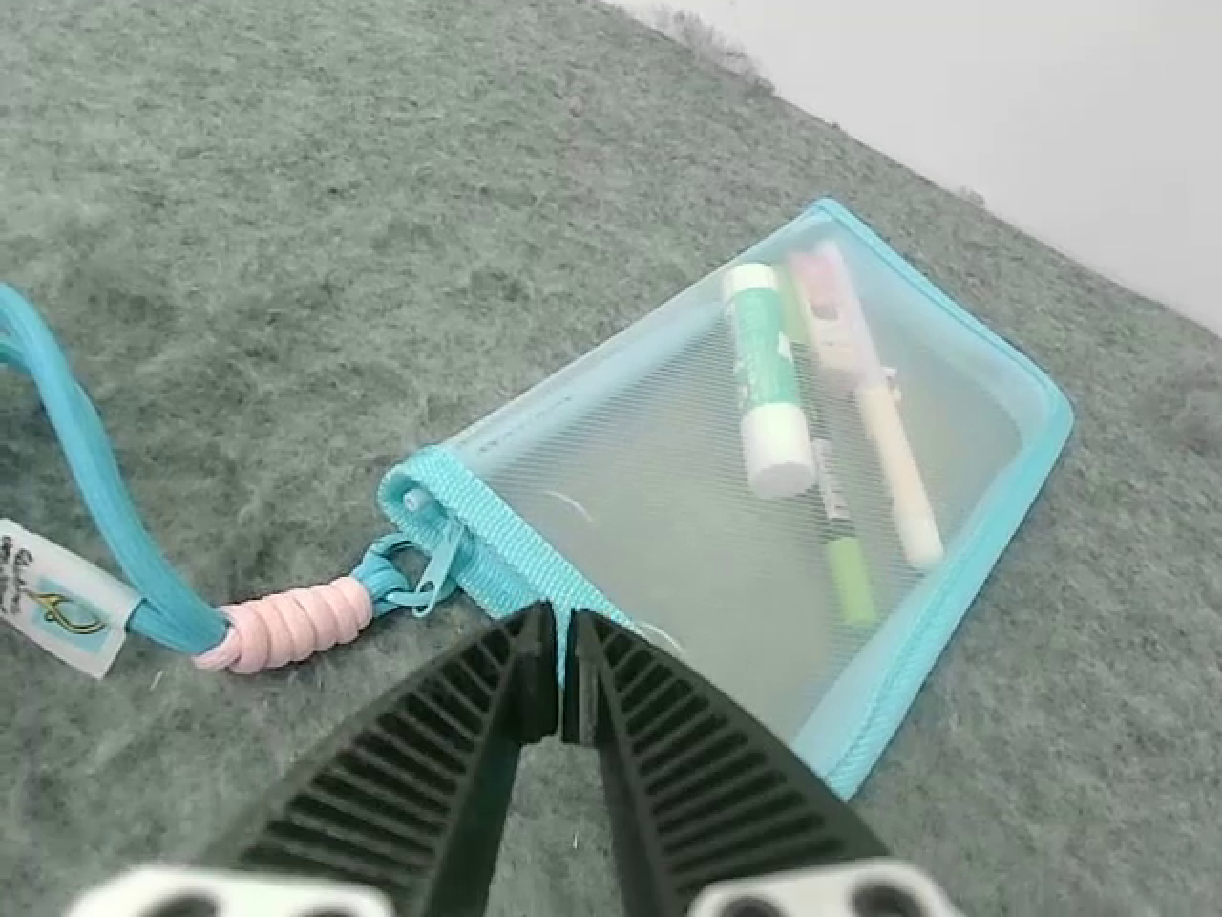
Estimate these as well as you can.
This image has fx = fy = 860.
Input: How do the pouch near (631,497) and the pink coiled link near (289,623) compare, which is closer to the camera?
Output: The pink coiled link.
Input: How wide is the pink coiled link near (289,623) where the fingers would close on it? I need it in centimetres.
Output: 1.6 centimetres.
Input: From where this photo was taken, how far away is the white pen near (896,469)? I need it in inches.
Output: 12.3 inches.
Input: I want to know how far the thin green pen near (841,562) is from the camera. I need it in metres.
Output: 0.281 metres.
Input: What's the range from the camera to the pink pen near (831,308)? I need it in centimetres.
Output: 35.9 centimetres.
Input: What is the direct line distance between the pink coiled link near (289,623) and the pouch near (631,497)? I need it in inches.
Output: 4.3 inches.
